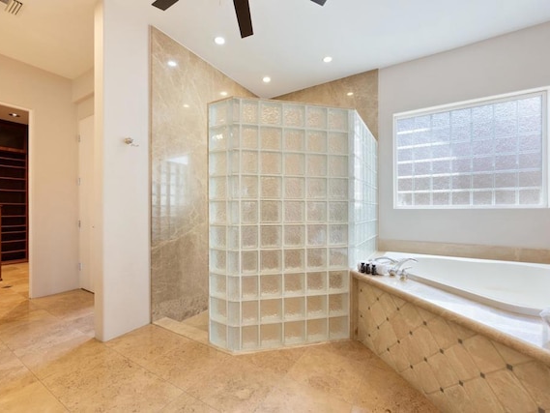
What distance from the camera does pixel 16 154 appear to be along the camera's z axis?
429cm

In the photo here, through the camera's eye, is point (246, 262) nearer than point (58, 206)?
Yes

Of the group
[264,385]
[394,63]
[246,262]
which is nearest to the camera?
[264,385]

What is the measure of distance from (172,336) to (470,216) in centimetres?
321

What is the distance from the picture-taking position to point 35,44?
246cm

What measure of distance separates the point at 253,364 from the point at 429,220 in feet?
7.99

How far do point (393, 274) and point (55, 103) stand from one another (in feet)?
14.7

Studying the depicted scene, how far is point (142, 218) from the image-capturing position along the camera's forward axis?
7.36ft

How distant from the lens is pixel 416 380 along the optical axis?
152 centimetres

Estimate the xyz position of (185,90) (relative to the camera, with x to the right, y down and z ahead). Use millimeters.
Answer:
(-1033, -1319, 2667)

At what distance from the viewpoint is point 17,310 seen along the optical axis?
7.89 feet

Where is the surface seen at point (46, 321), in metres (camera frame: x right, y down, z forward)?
(-2.22, 1.12, 2.21)

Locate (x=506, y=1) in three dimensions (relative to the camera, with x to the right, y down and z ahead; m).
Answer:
(1.91, -1.70, 2.08)

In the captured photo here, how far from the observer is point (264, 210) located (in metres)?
1.88

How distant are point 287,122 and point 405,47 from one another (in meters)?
1.84

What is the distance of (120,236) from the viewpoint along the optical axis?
80.2 inches

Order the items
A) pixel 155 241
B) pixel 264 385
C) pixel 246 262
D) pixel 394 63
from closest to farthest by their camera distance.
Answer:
pixel 264 385 → pixel 246 262 → pixel 155 241 → pixel 394 63

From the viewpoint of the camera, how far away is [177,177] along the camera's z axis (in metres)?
2.62

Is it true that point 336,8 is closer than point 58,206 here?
Yes

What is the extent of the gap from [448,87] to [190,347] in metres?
3.67

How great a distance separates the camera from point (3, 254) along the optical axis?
4.19 metres

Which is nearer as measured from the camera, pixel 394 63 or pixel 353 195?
pixel 353 195

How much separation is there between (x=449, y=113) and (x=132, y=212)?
3.56 metres
